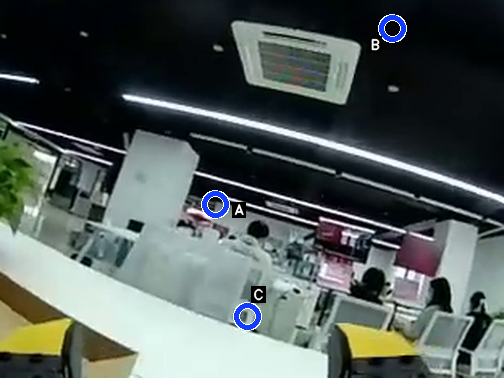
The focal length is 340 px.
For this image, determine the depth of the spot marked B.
around 2.09 meters
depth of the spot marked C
around 2.58 meters
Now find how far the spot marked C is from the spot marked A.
around 2.05 meters
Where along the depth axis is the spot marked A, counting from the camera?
around 4.41 meters
